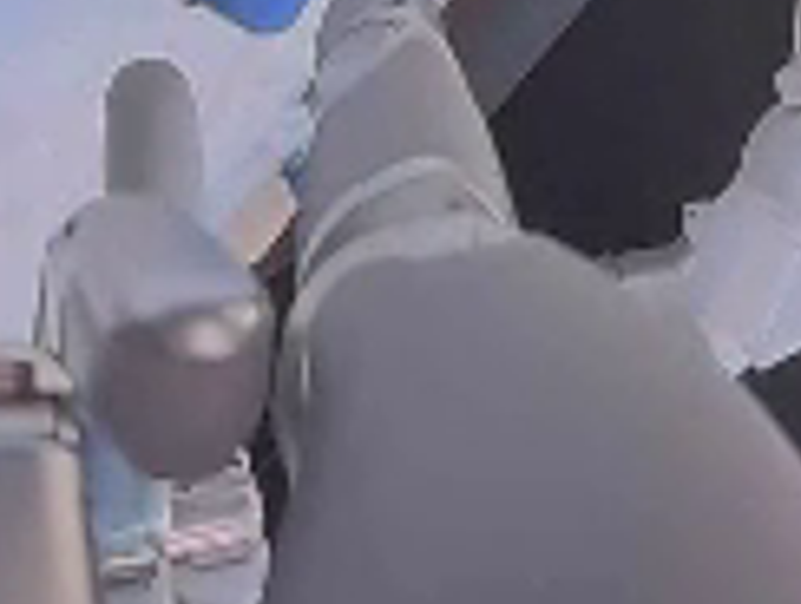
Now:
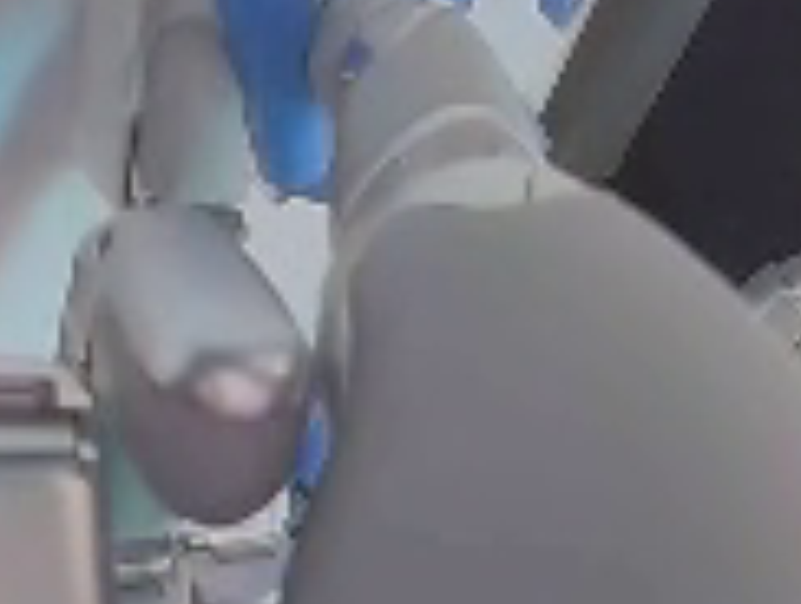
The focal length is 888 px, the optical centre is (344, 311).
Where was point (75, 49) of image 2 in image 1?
out of view
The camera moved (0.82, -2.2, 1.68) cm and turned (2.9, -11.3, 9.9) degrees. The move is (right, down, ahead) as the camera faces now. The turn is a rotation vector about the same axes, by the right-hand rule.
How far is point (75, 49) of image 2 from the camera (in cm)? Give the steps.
In image 1: out of view, so can't triangulate
Depth by eye ≈ 13.2 cm
